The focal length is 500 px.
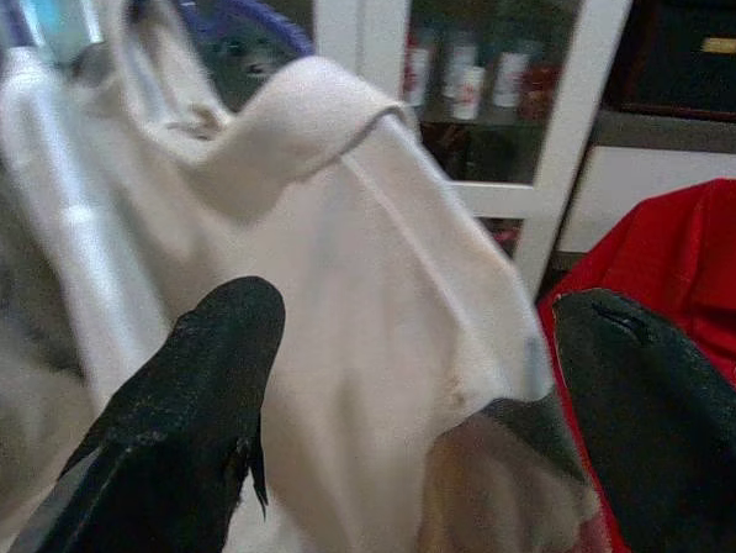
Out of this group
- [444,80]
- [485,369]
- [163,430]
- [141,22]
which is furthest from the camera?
[444,80]

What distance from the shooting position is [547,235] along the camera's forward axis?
0.910 metres

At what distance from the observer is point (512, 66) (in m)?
0.764

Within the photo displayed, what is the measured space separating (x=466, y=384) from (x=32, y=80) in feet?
0.544

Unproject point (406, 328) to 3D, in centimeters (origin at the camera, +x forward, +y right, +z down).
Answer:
(14.4, 1.1, 1.5)

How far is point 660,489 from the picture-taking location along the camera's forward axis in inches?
2.66

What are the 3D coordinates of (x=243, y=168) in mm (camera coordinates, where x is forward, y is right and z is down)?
(166, -41, -36)

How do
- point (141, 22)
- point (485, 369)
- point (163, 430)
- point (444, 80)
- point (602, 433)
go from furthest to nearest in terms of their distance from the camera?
point (444, 80)
point (141, 22)
point (485, 369)
point (602, 433)
point (163, 430)

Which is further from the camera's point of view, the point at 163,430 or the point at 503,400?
the point at 503,400

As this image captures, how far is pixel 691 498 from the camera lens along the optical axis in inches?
2.45

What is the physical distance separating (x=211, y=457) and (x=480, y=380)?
7.3 centimetres

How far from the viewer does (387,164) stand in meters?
0.141

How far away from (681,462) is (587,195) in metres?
0.902

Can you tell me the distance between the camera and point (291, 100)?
14.7cm

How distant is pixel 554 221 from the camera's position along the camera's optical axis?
892 millimetres

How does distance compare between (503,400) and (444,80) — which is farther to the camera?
(444,80)

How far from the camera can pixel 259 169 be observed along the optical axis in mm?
163

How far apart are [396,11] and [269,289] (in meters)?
0.705

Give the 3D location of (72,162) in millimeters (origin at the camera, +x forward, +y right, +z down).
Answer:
(160, -95, -37)

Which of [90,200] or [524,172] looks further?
[524,172]

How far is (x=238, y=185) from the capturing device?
0.567 feet

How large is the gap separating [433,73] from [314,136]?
0.696 m

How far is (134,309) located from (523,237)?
839 millimetres
